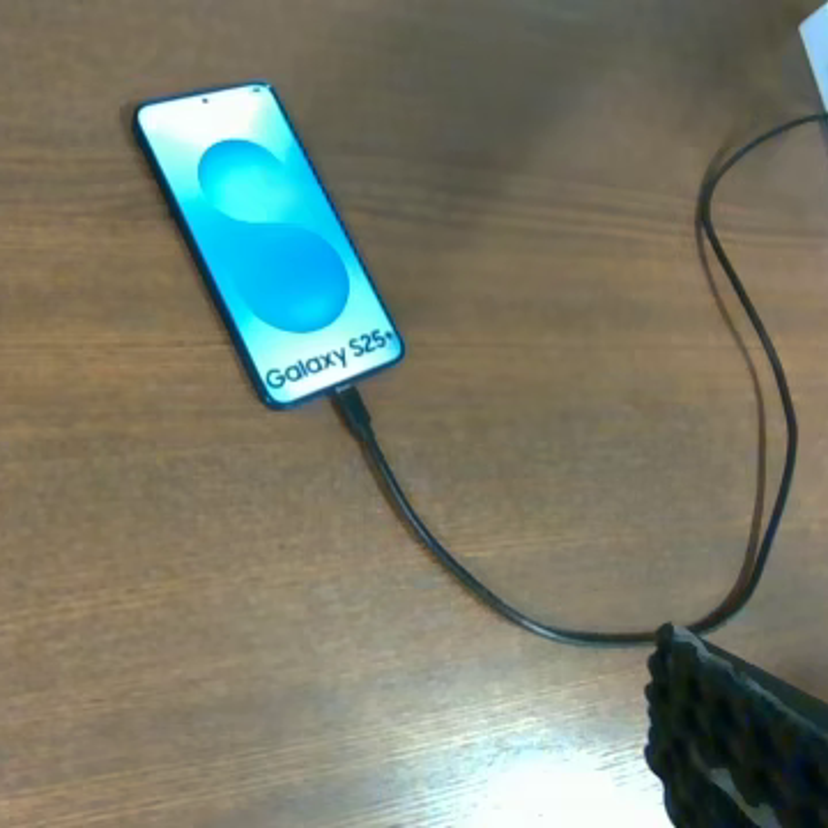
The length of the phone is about 16 centimetres.
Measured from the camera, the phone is 33 centimetres away.
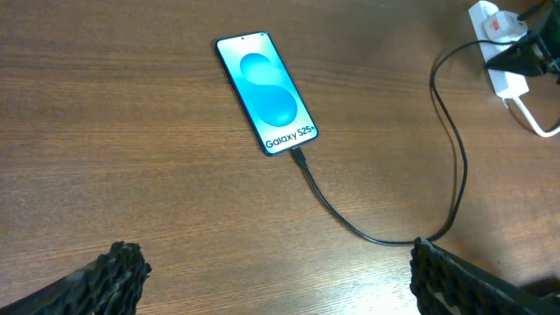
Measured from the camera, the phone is 33 centimetres away.
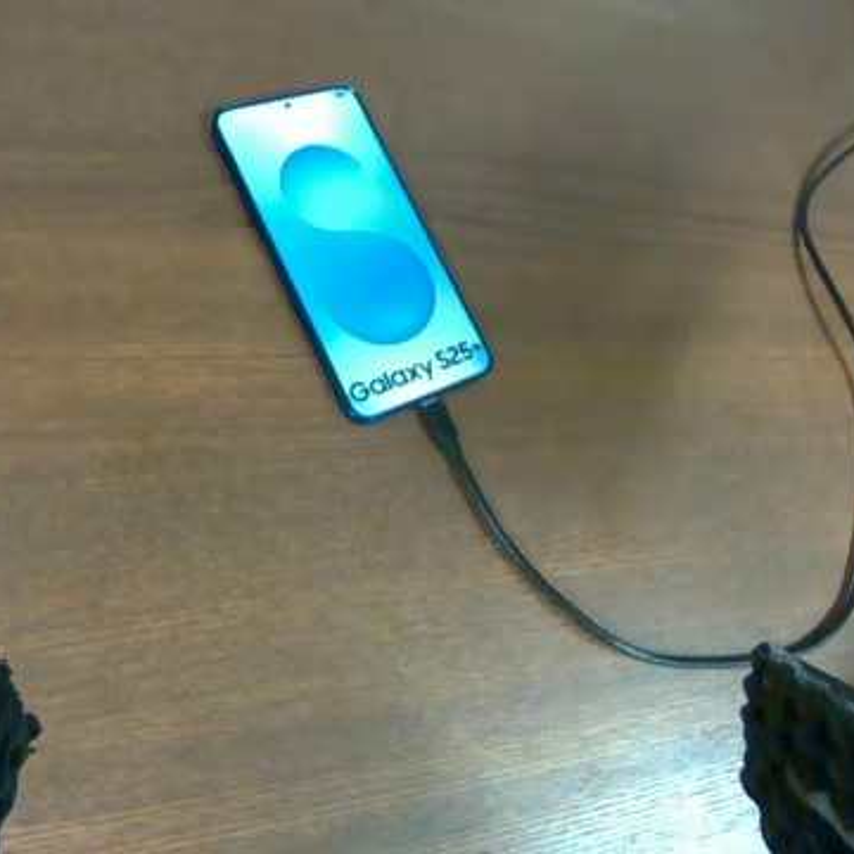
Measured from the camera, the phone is 34 centimetres away.
